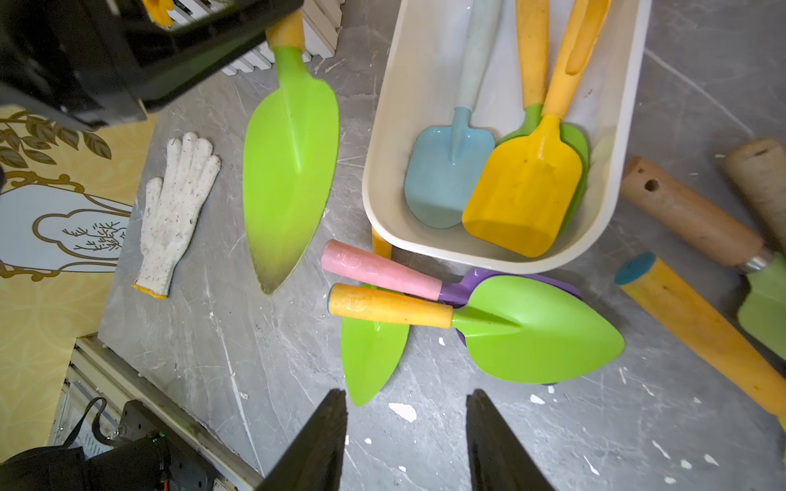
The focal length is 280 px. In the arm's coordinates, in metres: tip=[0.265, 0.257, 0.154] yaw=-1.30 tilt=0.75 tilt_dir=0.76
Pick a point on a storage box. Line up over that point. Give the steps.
Storage box: at (427, 50)
Where the gripper would land: (469, 345)
Error right in the image: about -0.024 m
Error up in the image: about 0.242 m
Image right, in the arm's axes = (cos(yaw), sin(yaw)) = (cos(-1.30), sin(-1.30)) = (0.267, -0.964)
Image up, in the arm's axes = (-sin(yaw), cos(yaw)) = (0.964, 0.267)
Move = error right * image right + error up * image up = -0.024 * (0.267, -0.964) + 0.242 * (0.964, 0.267) = (0.227, 0.088) m
New position = tip + move = (0.265, 0.257) + (0.227, 0.088) = (0.492, 0.345) m
Length of the move = sqrt(0.227^2 + 0.088^2) = 0.243 m
Lined up before moving (within 0.02 m)? 0.243 >= 0.02, so no
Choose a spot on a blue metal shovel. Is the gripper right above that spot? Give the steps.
Blue metal shovel: at (451, 150)
Where the gripper would land: (469, 345)
Error right in the image: about -0.009 m
Error up in the image: about 0.156 m
Image right, in the arm's axes = (cos(yaw), sin(yaw)) = (cos(-1.30), sin(-1.30)) = (0.267, -0.964)
Image up, in the arm's axes = (-sin(yaw), cos(yaw)) = (0.964, 0.267)
Move = error right * image right + error up * image up = -0.009 * (0.267, -0.964) + 0.156 * (0.964, 0.267) = (0.148, 0.050) m
New position = tip + move = (0.265, 0.257) + (0.148, 0.050) = (0.413, 0.307) m
Length of the move = sqrt(0.148^2 + 0.050^2) = 0.156 m
Lined up (within 0.02 m)? 0.156 >= 0.02, so no
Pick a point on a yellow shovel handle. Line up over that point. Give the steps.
Yellow shovel handle: at (588, 34)
Where the gripper would land: (469, 345)
Error right in the image: about 0.096 m
Error up in the image: about 0.207 m
Image right, in the arm's axes = (cos(yaw), sin(yaw)) = (cos(-1.30), sin(-1.30)) = (0.267, -0.964)
Image up, in the arm's axes = (-sin(yaw), cos(yaw)) = (0.964, 0.267)
Move = error right * image right + error up * image up = 0.096 * (0.267, -0.964) + 0.207 * (0.964, 0.267) = (0.225, -0.037) m
New position = tip + move = (0.265, 0.257) + (0.225, -0.037) = (0.490, 0.220) m
Length of the move = sqrt(0.225^2 + (-0.037)^2) = 0.228 m
Lined up before moving (within 0.02 m)? 0.228 >= 0.02, so no
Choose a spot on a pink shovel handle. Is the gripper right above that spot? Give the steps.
Pink shovel handle: at (348, 261)
Where the gripper would land: (469, 345)
Error right in the image: about -0.087 m
Error up in the image: about 0.061 m
Image right, in the arm's axes = (cos(yaw), sin(yaw)) = (cos(-1.30), sin(-1.30)) = (0.267, -0.964)
Image up, in the arm's axes = (-sin(yaw), cos(yaw)) = (0.964, 0.267)
Move = error right * image right + error up * image up = -0.087 * (0.267, -0.964) + 0.061 * (0.964, 0.267) = (0.036, 0.100) m
New position = tip + move = (0.265, 0.257) + (0.036, 0.100) = (0.301, 0.357) m
Length of the move = sqrt(0.036^2 + 0.100^2) = 0.106 m
Lined up (within 0.02 m)? 0.106 >= 0.02, so no
